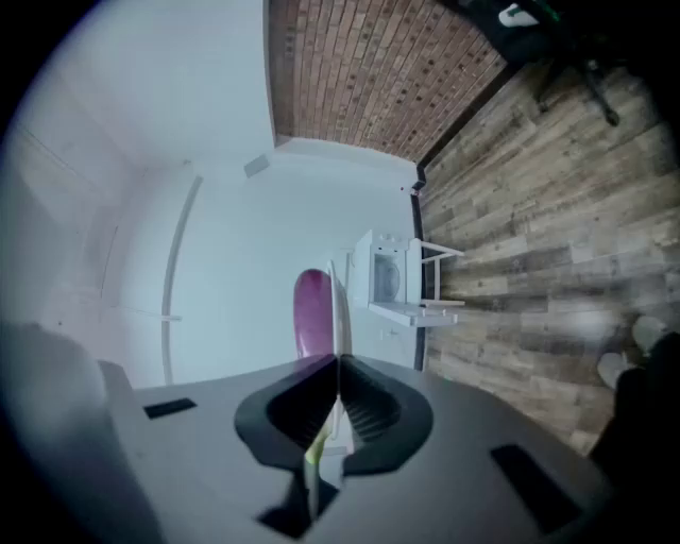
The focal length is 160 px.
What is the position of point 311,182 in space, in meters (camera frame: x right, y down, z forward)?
(-0.258, -0.765, 1.255)

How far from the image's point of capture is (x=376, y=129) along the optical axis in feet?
3.39

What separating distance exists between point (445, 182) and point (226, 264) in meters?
1.85

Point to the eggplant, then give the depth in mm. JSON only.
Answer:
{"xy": [311, 310], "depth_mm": 142}

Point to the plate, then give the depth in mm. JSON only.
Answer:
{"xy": [339, 319], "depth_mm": 126}

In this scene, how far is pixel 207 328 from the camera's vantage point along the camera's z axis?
929 millimetres

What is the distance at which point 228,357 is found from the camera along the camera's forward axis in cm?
93.1

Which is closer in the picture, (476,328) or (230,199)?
(476,328)

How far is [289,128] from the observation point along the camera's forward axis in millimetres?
1031

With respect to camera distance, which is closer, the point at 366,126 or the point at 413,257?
the point at 413,257

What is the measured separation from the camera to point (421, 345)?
1.20m

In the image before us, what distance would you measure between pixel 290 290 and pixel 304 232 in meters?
0.45

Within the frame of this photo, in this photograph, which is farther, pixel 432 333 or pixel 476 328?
pixel 432 333

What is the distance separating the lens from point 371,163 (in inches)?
49.41

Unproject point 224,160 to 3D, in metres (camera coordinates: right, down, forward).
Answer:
(-0.973, -0.920, 0.996)

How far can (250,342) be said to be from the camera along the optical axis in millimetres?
983

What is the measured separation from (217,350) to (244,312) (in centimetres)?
36.8

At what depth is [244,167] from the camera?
40.85 inches

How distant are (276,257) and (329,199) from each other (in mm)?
641
